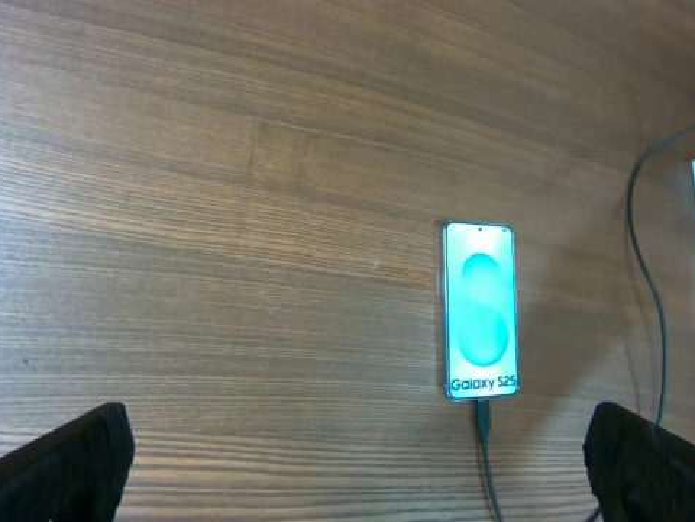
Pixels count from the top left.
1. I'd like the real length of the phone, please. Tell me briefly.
Roughly 14.4 centimetres at its longest.
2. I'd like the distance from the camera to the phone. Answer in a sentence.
I'd say 39.8 centimetres.
